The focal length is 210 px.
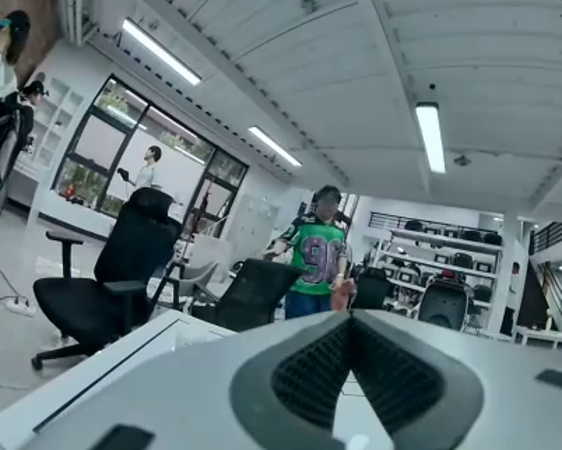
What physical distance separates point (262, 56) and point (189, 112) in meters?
2.262

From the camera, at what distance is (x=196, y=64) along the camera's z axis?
101.09 inches

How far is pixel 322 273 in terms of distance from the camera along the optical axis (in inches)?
63.21

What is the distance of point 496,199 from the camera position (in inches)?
91.09

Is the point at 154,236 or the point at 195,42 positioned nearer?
the point at 154,236

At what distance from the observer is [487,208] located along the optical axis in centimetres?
240.8

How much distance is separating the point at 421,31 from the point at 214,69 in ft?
7.580

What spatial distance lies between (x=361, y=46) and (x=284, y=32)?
76.5 centimetres

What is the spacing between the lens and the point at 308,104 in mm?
2571

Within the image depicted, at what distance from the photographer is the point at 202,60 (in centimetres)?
244.7

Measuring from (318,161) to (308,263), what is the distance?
2.642 m

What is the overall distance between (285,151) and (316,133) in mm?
609

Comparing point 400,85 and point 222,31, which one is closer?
point 400,85

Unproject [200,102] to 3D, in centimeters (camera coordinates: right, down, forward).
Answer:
(-158.1, -216.8, 360.8)

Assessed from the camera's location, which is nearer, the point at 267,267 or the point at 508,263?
the point at 267,267

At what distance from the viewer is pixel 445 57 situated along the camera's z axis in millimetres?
1040

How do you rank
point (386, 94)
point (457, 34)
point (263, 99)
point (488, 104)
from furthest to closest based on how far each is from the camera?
point (263, 99), point (386, 94), point (488, 104), point (457, 34)

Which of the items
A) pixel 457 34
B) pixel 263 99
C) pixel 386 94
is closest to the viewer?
pixel 457 34

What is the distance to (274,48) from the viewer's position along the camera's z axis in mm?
1845

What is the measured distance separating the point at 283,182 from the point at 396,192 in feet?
8.739

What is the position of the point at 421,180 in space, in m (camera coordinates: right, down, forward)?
(2.429, -0.775, 3.076)

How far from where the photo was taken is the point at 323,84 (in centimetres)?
209.0

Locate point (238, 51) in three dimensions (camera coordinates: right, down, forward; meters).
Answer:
(-0.622, -1.965, 2.069)
